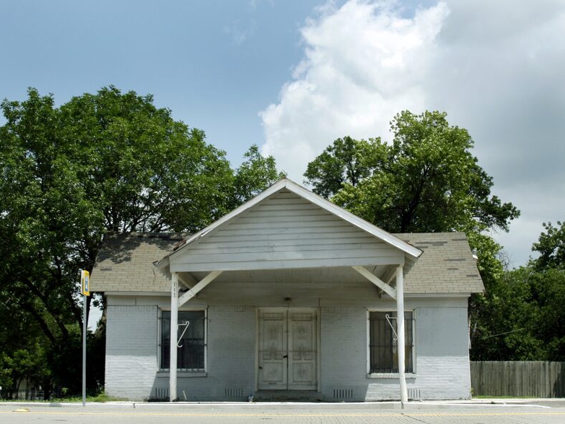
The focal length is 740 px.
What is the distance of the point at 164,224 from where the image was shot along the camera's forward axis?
2752 cm

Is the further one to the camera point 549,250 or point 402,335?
point 549,250

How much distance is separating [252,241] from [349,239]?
221 centimetres

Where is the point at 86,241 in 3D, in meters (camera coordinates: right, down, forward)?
(-6.59, 0.99, 25.03)

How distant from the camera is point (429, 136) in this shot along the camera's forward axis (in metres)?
36.6

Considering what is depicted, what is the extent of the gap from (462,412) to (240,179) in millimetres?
19244

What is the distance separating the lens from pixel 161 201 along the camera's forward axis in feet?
85.4

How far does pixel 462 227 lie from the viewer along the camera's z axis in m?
35.6

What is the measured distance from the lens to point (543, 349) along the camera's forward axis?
122ft

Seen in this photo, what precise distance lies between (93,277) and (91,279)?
0.37 ft

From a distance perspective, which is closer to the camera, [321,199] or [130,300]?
[321,199]

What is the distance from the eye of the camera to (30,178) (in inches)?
909

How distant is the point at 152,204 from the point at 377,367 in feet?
33.5

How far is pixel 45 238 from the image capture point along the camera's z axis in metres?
22.0

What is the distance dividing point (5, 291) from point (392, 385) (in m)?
12.6

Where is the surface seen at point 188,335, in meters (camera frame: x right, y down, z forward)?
(-2.60, 3.42, 20.62)

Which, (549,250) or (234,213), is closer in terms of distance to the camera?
(234,213)

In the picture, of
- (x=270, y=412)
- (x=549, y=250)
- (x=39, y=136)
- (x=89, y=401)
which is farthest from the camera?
(x=549, y=250)

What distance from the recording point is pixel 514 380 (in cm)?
2695

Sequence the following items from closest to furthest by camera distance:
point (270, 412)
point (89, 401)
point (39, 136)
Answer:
point (270, 412) < point (89, 401) < point (39, 136)

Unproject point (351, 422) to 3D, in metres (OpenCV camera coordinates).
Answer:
(1.21, 3.67, 12.94)

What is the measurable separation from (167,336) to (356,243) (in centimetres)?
672

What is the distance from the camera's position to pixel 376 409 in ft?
51.7
